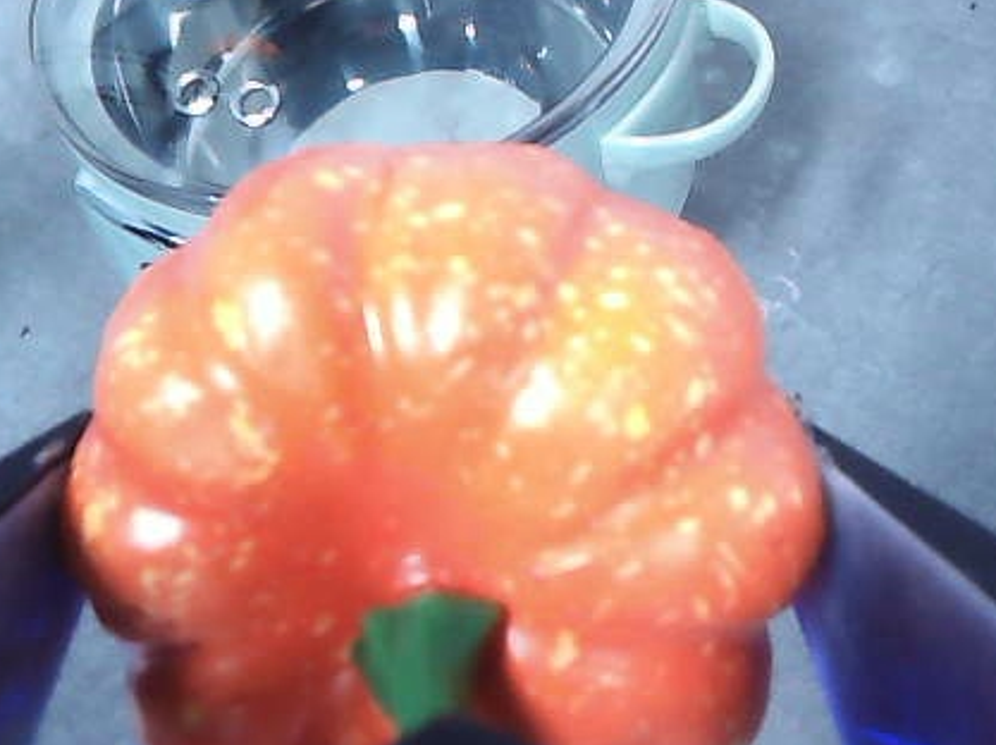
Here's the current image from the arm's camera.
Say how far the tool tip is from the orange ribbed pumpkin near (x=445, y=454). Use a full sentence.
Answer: The distance separating the orange ribbed pumpkin near (x=445, y=454) from the fingertips is 0.045 meters.
